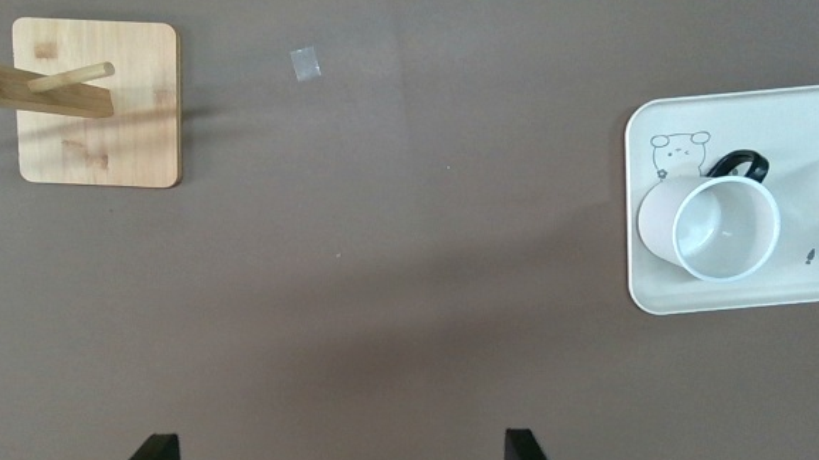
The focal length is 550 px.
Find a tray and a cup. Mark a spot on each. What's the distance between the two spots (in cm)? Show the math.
Tray: at (677, 137), depth: about 55.0 cm
Cup: at (711, 226), depth: about 56.4 cm
Difference across the image: about 10.0 cm
Depth difference = 56.4 - 55.0 = 1.4 cm
Total distance = sqrt(difference across the image^2 + depth difference^2) = sqrt(10.0^2 + 1.4^2) = 10.1 cm
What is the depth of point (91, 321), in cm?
58.5
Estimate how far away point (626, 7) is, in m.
0.53
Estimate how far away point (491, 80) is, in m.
0.54
